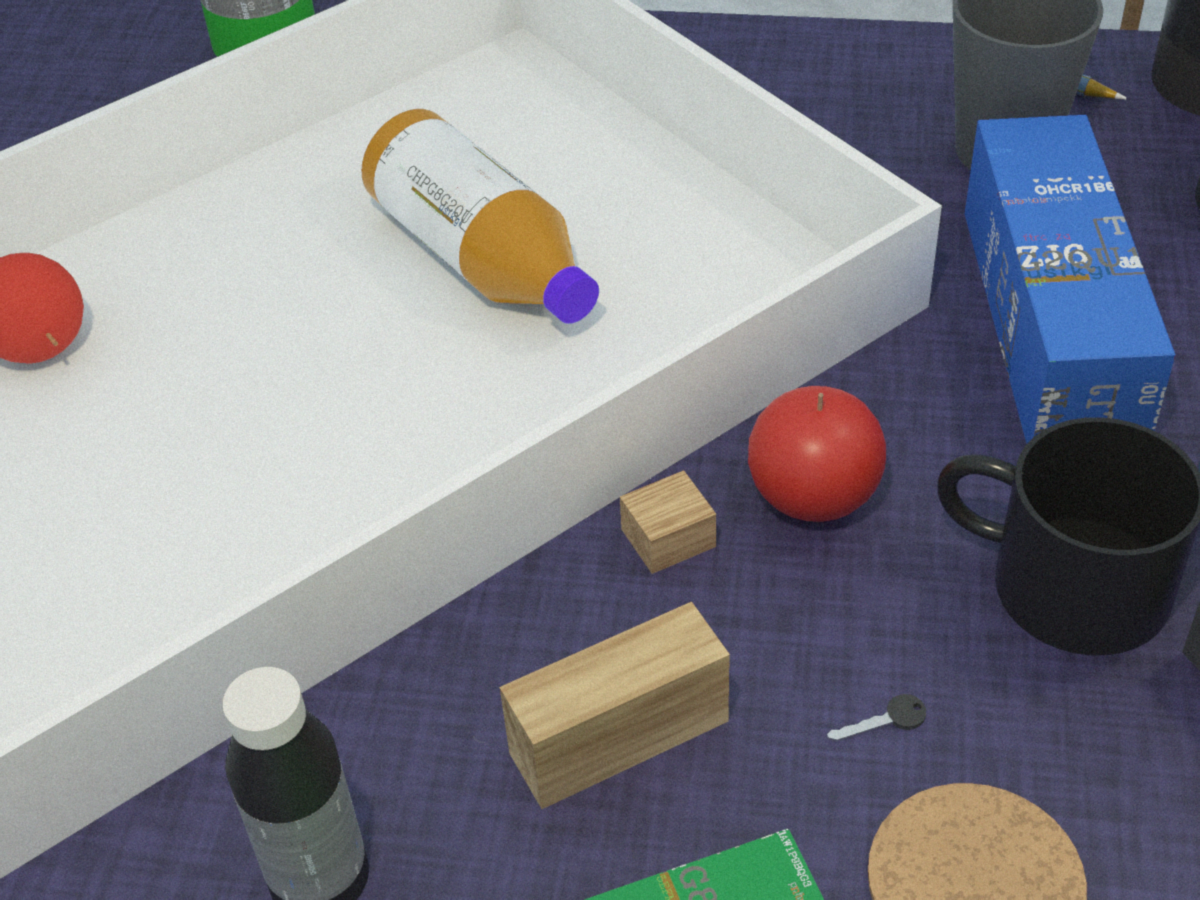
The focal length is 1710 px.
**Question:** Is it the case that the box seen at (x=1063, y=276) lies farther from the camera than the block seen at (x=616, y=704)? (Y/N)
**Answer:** Y

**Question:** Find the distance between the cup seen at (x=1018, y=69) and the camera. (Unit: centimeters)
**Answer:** 100.7

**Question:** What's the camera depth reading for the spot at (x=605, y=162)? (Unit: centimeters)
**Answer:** 110.5

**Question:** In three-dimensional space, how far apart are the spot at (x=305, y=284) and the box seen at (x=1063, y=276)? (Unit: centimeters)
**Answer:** 44.3

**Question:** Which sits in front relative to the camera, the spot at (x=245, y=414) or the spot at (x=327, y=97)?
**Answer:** spot at (x=245, y=414)

